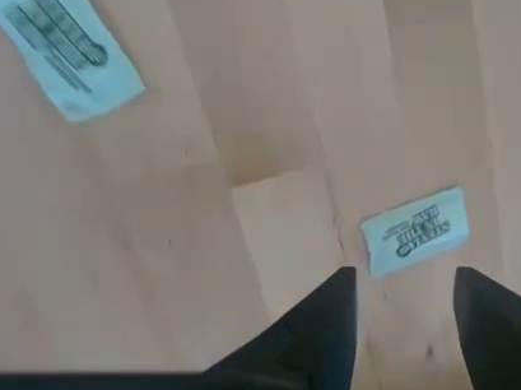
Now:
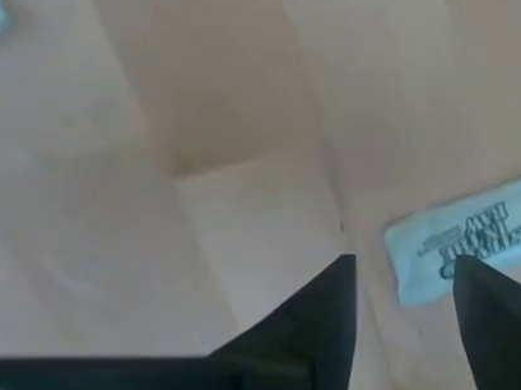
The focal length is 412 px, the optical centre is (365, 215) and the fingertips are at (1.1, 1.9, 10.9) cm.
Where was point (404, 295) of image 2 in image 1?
[374, 267]
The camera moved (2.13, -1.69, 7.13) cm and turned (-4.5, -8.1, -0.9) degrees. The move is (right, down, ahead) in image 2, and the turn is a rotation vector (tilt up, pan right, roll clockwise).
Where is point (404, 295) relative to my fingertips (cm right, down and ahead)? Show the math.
Match in image 1: (374, 267)
Lens distortion: small
Without the rotation = (374, 267) rotated by (4.5, 8.1, 0.9) degrees = (432, 235)
Disparity in y = 235 − 295 = -60 px
Pixels from centre = 235 − 215 = 20 px
Depth = (focal length × move down − pixels from centre × move ahead) ÷ disparity = (412 × (-1.69) − 20 × 7.13) ÷ (-60) = (-696.28 − 142.6) ÷ (-60) = -838.88 ÷ (-60) = 14.0 cm
Right of the camera = (x − centre x) × depth ÷ focal length = (404 − 365) × 14.0 ÷ 412 = 1.3 cm
Down from the camera = (y − centre y) × depth ÷ focal length = (295 − 215) × 14.0 ÷ 412 = 2.7 cm
From the fingertips = (right, down, depth) − fingertips = (1.3, 2.7, 14.0) − (1.1, 1.9, 10.9) = (0.2, 0.8, 3.1) cm
Between the fingers? no
